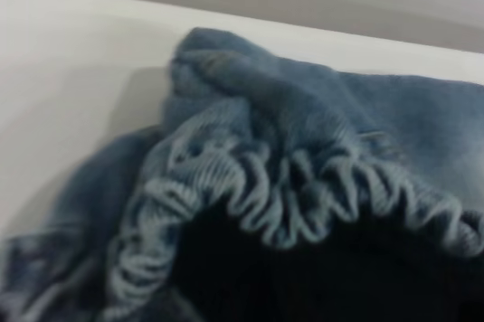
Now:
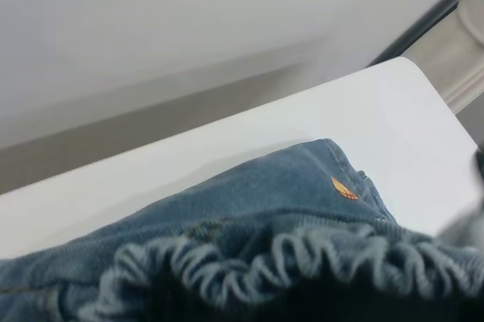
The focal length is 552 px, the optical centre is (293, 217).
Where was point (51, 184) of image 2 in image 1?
[360, 38]
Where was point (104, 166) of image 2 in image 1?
[393, 45]
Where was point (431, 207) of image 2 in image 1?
out of view
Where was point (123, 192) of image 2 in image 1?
[406, 70]
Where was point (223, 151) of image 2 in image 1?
[473, 76]
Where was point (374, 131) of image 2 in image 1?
out of view
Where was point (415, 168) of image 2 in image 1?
out of view
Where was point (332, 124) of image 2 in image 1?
out of view
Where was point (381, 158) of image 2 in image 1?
out of view
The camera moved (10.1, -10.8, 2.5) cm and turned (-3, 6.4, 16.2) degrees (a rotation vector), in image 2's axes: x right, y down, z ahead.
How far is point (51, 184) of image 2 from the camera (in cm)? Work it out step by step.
Same point in image 1: (360, 38)
Lens distortion: small
With the camera's turn undone = (360, 38) rotated by (3, -6.4, -16.2) degrees = (242, 3)
Disparity in x = 242 − 51 = 191 px
Pixels from centre = 242 − 293 = -51 px
Depth = (focal length × move right − pixels from centre × move ahead) / disparity = (552 × 10.1 − (-51) × 2.5) / 191 = (5575.2 − (-127.5)) / 191 = 5702.7 / 191 = 29.9 cm
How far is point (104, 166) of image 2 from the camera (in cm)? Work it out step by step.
Same point in image 1: (393, 45)
Lens distortion: small
With the camera's turn undone = (393, 45) rotated by (3, -6.4, -16.2) degrees = (276, 2)
Disparity in x = 276 − 104 = 172 px
Pixels from centre = 276 − 293 = -17 px
Depth = (focal length × move right − pixels from centre × move ahead) / disparity = (552 × 10.1 − (-17) × 2.5) / 172 = (5575.2 − (-42.5)) / 172 = 5617.7 / 172 = 32.7 cm
